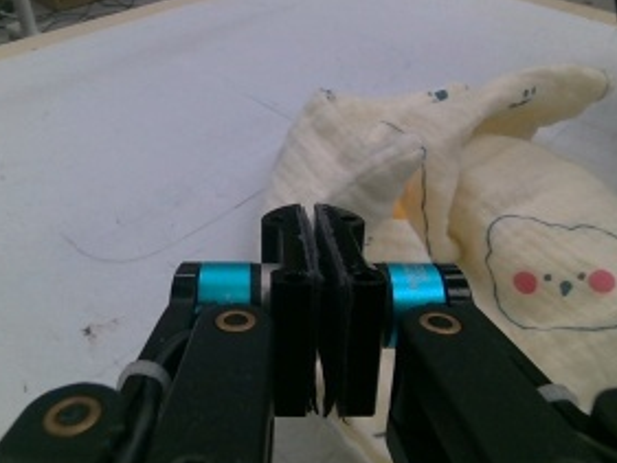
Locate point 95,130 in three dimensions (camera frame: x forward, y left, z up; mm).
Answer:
(258, 121, 57)

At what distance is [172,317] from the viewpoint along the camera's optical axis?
7.8 cm

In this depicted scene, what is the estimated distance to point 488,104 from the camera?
0.201 meters

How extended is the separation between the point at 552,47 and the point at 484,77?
10.6cm

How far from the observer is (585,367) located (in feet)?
0.497

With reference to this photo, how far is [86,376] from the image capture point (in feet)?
0.500

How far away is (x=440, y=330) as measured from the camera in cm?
7.2

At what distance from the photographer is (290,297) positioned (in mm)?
78

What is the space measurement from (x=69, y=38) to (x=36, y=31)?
163.9 centimetres

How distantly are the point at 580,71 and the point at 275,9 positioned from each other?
294 mm

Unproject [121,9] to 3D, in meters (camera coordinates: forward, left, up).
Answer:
(2.011, 0.828, 0.986)

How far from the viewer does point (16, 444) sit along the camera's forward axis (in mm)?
49

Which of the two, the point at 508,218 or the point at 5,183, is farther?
the point at 5,183

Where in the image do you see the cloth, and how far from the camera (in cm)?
[543, 246], 17.5 cm

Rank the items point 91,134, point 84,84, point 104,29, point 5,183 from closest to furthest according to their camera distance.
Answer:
1. point 5,183
2. point 91,134
3. point 84,84
4. point 104,29

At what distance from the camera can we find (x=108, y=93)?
29.1 centimetres

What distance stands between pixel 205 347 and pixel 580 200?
17.1 cm

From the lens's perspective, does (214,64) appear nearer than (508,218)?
No
